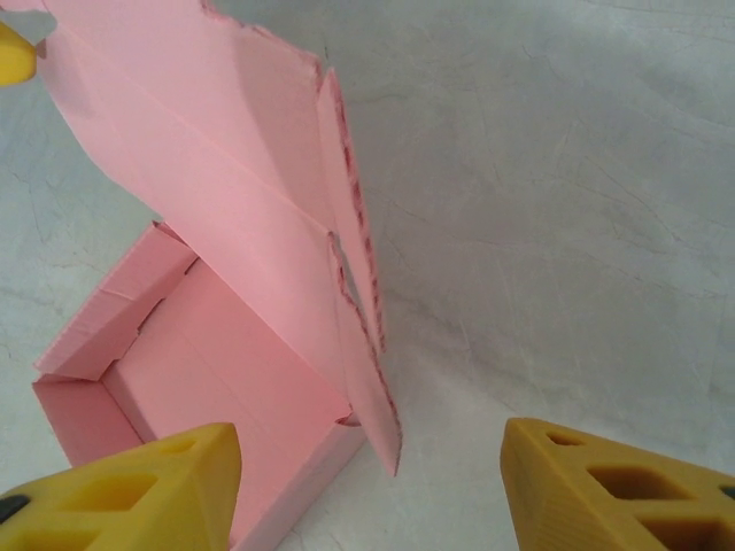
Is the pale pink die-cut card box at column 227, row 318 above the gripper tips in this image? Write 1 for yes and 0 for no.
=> 1.
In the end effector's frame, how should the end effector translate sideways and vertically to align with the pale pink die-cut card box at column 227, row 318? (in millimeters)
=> It's 78mm to the left and 62mm down in the gripper's frame.
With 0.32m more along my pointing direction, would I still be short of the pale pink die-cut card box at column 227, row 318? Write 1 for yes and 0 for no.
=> 0
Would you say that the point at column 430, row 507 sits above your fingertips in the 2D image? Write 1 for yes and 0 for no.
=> 0.
